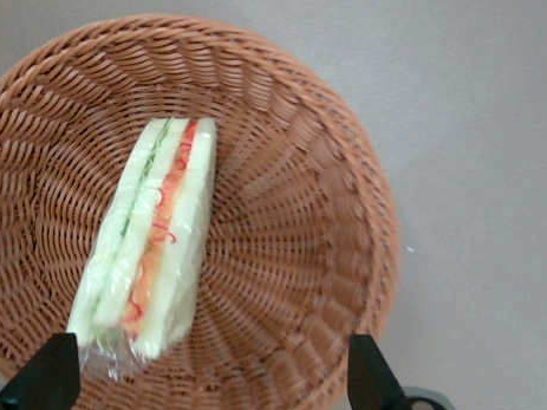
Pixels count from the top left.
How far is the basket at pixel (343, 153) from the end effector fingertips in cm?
14.3
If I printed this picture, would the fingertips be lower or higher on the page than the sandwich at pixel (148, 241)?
lower
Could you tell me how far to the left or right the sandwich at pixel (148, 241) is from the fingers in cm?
left by 4.3
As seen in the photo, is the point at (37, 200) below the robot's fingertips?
no
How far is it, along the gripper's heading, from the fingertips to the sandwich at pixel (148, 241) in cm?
8.7
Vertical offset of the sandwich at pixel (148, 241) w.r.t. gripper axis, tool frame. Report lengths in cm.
up by 1.3
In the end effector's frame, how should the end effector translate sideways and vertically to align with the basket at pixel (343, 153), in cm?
right by 6.6; up by 5.8
